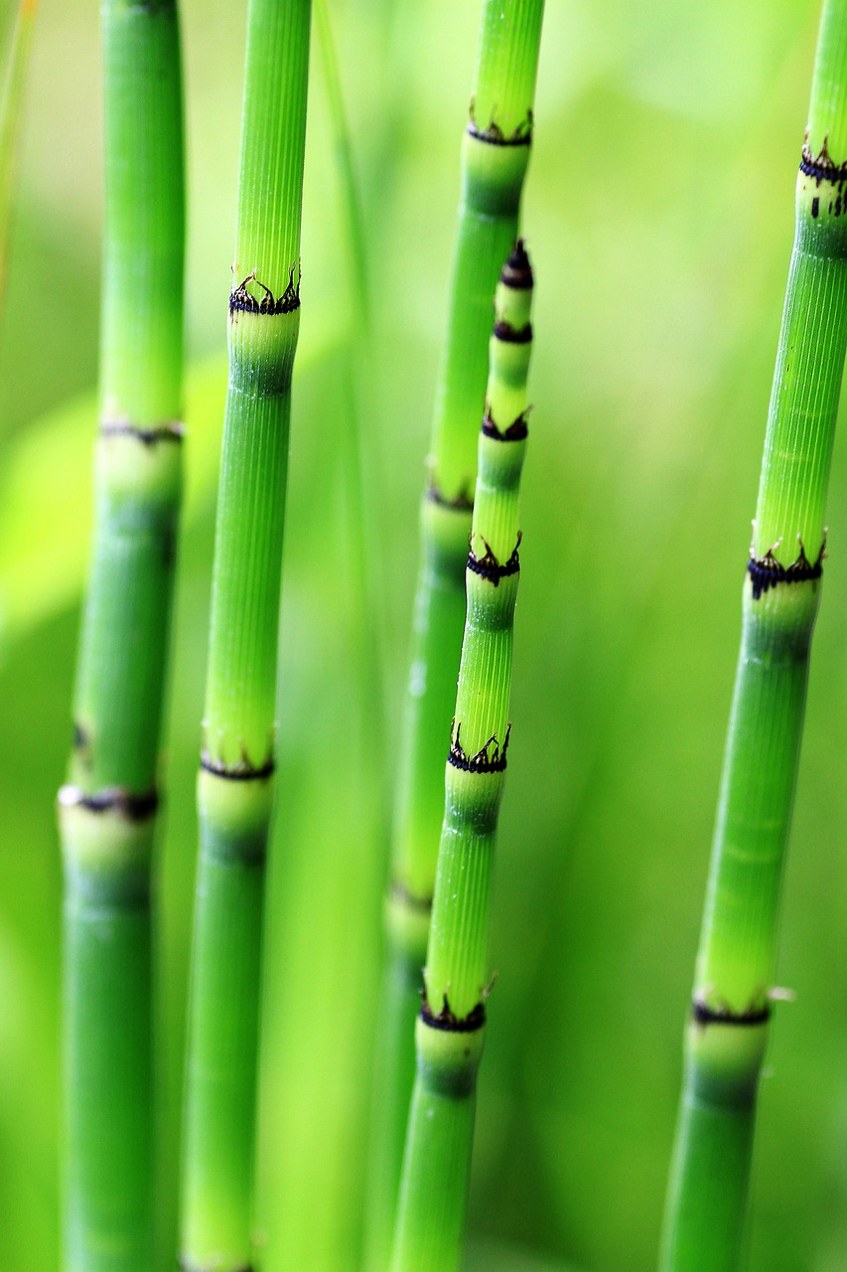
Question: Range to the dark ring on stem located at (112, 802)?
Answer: 21.3 cm

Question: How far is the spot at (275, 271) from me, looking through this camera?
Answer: 17.8 cm

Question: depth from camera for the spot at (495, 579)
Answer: 17.1 cm

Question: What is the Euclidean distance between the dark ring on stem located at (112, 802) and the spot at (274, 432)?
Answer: 4.9 cm

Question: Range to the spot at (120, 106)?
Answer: 19.6 cm

